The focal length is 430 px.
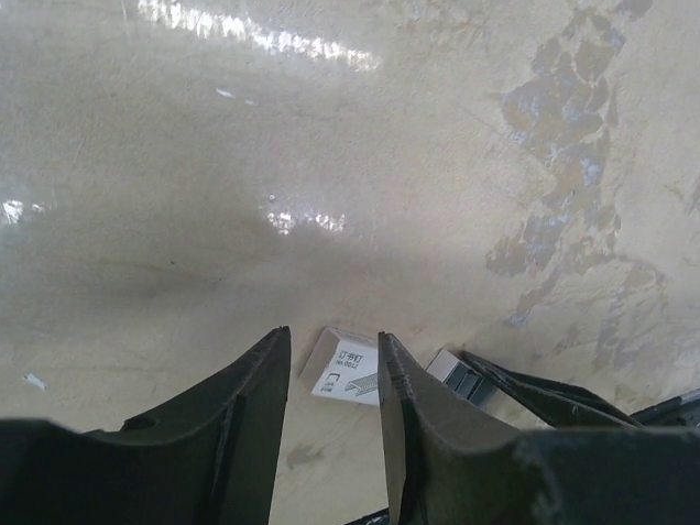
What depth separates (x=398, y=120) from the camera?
7.29 inches

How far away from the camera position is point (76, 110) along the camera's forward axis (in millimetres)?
132

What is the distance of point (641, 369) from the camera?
411mm

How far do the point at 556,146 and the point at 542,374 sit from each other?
0.18m

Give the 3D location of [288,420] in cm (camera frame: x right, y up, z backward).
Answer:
(-3.1, -8.2, -22.0)

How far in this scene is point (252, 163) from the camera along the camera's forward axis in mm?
163

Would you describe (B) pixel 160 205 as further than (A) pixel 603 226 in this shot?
No

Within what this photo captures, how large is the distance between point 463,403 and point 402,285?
138 millimetres

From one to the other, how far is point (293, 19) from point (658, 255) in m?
0.34

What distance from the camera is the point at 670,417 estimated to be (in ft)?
1.57

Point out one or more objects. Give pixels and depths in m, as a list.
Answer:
- sleeve (348, 372): 0.204 m

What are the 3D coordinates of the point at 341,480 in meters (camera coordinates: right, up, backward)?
(-0.005, -0.133, -0.258)

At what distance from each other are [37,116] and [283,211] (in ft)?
0.28

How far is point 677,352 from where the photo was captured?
0.44 m

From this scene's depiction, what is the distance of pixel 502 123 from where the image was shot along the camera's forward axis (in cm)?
21.3

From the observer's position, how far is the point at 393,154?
190 mm

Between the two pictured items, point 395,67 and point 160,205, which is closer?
point 160,205
